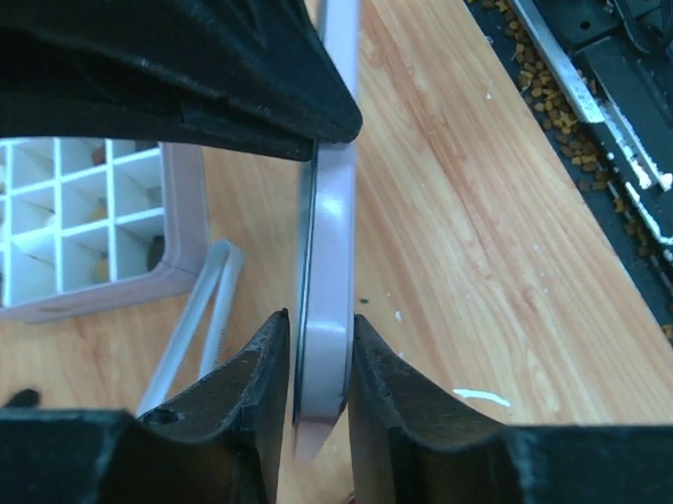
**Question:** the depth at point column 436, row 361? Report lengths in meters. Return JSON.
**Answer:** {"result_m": 0.316}

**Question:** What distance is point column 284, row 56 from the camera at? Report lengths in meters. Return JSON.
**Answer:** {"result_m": 0.104}

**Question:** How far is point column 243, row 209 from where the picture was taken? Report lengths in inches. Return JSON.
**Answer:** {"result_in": 14.7}

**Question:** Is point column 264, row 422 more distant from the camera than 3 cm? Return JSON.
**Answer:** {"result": true}

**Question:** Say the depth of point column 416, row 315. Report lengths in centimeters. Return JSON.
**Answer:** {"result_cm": 32.5}

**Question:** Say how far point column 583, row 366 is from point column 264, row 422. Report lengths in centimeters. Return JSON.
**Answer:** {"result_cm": 27.8}

